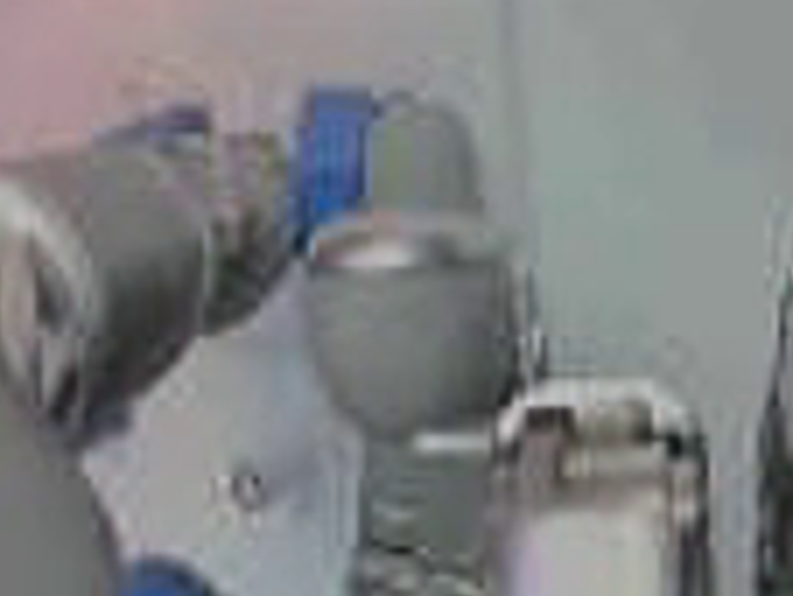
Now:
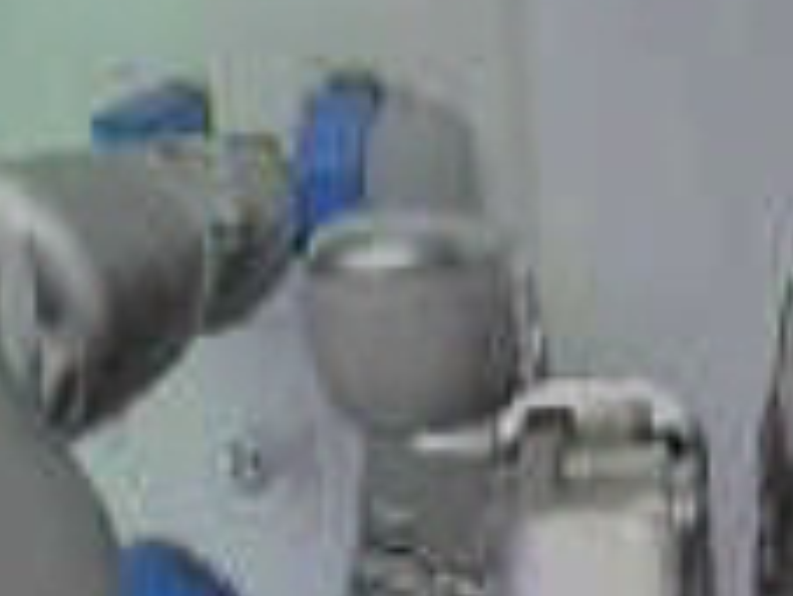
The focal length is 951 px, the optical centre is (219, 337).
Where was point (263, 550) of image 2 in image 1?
[263, 561]
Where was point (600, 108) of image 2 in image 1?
[597, 131]
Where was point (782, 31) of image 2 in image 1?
[777, 54]
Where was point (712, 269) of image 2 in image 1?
[709, 290]
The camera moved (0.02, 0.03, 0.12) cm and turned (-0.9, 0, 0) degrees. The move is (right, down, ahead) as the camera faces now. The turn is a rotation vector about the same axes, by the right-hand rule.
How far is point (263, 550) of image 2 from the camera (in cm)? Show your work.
Same point in image 1: (263, 561)
Lens distortion: too large to triangulate
Depth ~ 20.4 cm
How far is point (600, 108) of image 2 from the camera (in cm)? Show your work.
Same point in image 1: (597, 131)
Lens distortion: too large to triangulate
Depth ~ 12.5 cm
